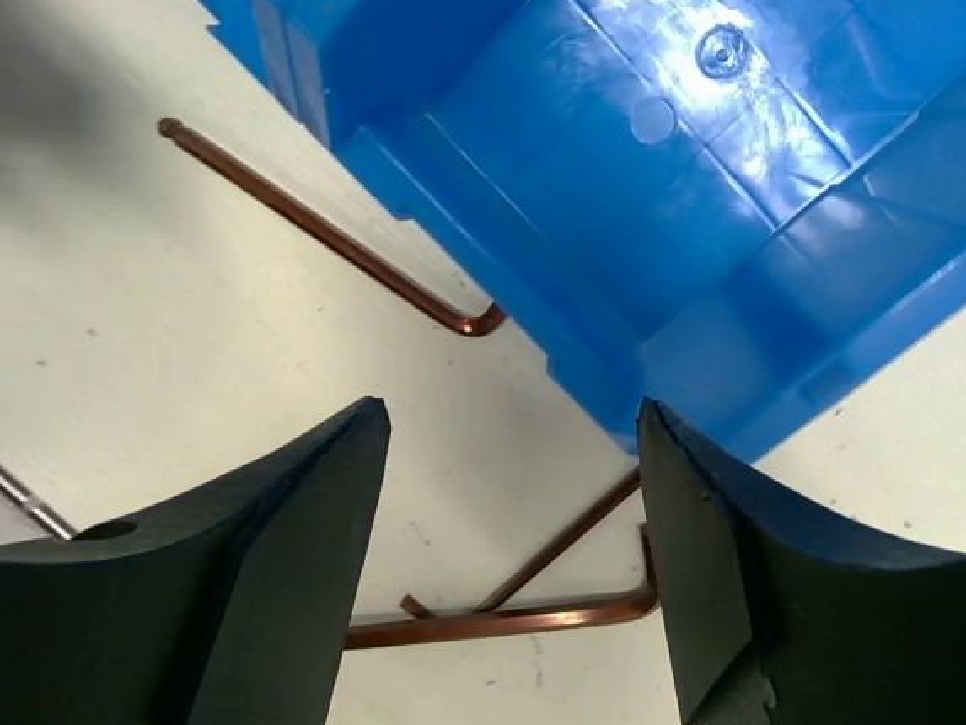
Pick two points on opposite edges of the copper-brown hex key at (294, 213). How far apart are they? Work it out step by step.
Physical size ≈ 15.2 cm
Edges: (175, 144), (494, 330)
Size in the image = √((494 - 175)² + (330 - 144)²) = 369 px
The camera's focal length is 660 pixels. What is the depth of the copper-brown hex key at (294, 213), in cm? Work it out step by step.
Distance = focal length × physical size / size in the image = 660 × 15.2 / 369 = 27.2 cm
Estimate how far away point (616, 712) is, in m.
0.333
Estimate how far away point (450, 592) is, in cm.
32.3
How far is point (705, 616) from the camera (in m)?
0.093
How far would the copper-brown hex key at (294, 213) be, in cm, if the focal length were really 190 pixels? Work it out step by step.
Distance = focal length × physical size / size in the image = 190 × 15.2 / 369 = 7.8 cm
